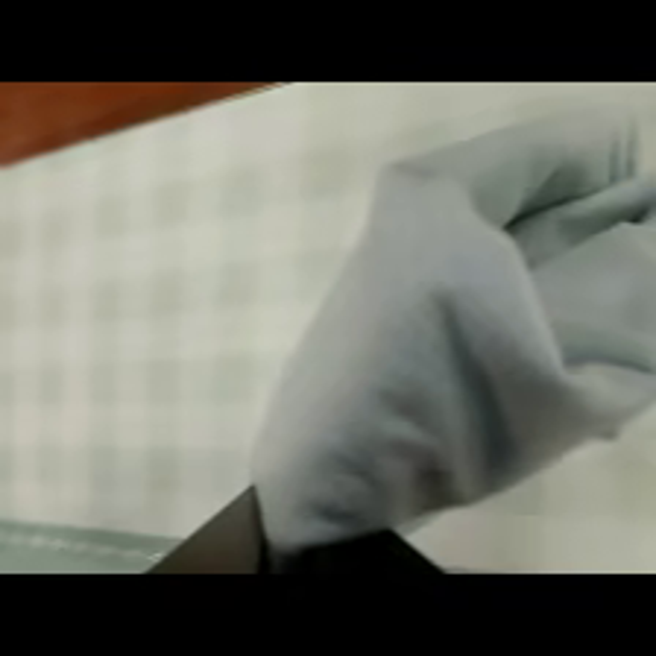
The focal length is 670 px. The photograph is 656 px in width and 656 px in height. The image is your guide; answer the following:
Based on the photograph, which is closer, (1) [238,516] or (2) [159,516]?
(1) [238,516]

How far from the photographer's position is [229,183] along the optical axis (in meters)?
0.574

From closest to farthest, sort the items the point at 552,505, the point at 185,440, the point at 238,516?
the point at 238,516 < the point at 552,505 < the point at 185,440

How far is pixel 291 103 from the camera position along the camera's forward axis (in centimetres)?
54.3

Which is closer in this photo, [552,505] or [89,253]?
[552,505]

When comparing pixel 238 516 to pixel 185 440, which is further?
pixel 185 440

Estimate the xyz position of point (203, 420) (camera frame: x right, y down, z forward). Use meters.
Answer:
(-0.071, 0.049, 0.589)

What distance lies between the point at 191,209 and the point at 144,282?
84 millimetres

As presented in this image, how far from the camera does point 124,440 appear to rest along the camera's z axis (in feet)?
2.105

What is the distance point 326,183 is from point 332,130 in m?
0.041

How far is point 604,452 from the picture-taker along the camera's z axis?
416 millimetres

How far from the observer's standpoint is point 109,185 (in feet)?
2.146

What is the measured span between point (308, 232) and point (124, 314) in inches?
8.38

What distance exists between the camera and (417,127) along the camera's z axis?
18.91 inches

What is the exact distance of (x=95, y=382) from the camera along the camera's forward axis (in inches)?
26.16

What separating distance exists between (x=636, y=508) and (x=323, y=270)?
0.880ft

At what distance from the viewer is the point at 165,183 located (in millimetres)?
614

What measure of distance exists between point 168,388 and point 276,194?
0.199m

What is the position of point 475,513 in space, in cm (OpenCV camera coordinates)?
(13.1, 10.2, 45.9)

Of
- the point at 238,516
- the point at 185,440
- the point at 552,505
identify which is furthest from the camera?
the point at 185,440

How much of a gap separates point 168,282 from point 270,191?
0.131 metres

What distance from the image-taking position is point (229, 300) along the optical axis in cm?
57.2

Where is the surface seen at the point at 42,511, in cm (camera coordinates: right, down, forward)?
(-25.5, 15.5, 70.8)
